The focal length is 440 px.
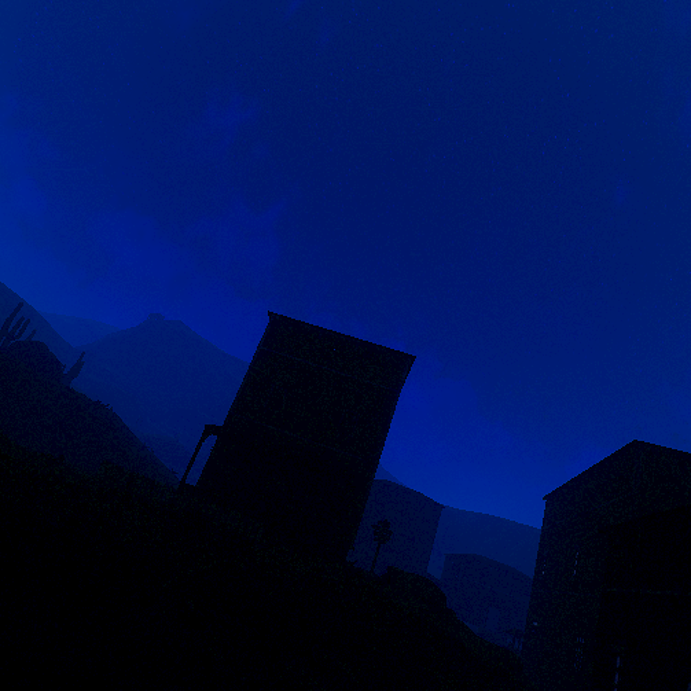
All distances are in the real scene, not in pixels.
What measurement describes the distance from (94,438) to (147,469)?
5.24m

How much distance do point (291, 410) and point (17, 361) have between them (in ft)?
81.3

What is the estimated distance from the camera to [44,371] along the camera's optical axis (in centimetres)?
3572

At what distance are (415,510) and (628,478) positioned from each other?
3124 cm

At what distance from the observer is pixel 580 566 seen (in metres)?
21.5

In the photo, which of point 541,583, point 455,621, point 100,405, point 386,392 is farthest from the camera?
point 100,405

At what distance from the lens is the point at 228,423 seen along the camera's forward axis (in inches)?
871

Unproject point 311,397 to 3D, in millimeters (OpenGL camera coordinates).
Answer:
(-1852, -2749, -22879)

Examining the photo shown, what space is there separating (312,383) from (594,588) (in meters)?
15.6

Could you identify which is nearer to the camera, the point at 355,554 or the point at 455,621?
the point at 455,621

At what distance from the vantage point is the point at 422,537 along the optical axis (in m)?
46.4

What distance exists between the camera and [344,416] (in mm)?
22663

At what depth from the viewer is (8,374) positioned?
96.2ft

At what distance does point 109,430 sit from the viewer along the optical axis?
34.4 metres

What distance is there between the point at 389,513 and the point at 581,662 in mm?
29336

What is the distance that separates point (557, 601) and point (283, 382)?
18563 mm

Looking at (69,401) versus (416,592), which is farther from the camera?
(69,401)

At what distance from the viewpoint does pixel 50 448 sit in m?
27.7

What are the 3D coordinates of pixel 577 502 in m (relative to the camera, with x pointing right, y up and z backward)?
(12.62, -8.60, -24.55)

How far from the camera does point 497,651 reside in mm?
17375

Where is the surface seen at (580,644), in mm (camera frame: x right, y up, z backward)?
(10056, -12892, -18930)

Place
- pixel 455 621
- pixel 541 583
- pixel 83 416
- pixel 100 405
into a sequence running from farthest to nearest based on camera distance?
pixel 100 405 > pixel 83 416 > pixel 541 583 > pixel 455 621

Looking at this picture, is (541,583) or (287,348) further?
(541,583)
